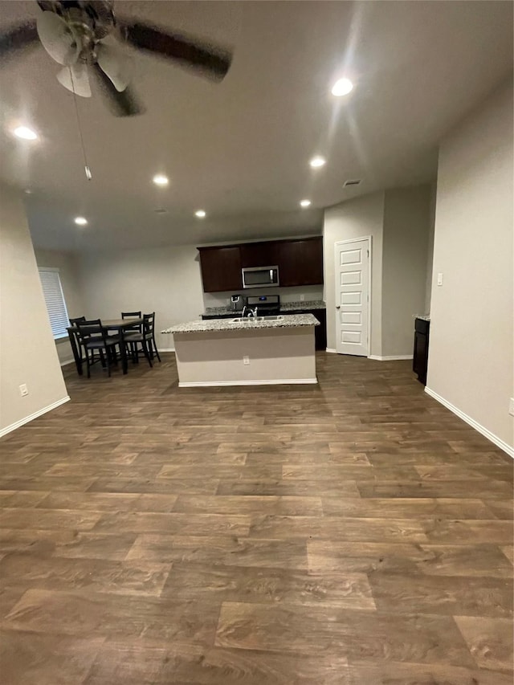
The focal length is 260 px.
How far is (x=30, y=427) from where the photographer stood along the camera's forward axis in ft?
9.45

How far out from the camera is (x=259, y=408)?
296 centimetres

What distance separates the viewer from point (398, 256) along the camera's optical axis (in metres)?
4.06

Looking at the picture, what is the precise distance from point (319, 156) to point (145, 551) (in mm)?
3568

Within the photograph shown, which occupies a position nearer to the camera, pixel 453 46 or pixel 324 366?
pixel 453 46

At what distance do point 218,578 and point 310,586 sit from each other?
43 centimetres

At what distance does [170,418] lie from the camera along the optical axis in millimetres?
2875

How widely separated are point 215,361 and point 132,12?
307cm

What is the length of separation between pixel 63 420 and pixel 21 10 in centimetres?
323

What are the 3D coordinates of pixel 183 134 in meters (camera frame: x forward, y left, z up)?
(2.24, 0.63, 1.78)

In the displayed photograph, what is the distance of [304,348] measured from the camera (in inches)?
138

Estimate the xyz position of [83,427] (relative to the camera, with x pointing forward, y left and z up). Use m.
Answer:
(2.81, 1.85, -0.91)

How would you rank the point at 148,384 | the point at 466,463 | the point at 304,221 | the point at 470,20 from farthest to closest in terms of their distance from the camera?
1. the point at 304,221
2. the point at 148,384
3. the point at 466,463
4. the point at 470,20

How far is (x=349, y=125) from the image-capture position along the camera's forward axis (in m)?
2.22

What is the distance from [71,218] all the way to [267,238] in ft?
11.8

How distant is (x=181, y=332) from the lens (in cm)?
349

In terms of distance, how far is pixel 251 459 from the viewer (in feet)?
6.86

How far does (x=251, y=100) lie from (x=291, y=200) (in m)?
2.31

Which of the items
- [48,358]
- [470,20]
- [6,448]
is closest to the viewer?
[470,20]

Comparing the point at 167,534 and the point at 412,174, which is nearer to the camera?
the point at 167,534

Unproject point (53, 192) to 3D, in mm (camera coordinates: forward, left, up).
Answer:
(3189, 2478, 1828)

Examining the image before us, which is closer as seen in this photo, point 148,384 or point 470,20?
point 470,20

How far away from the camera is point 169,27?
1188 millimetres
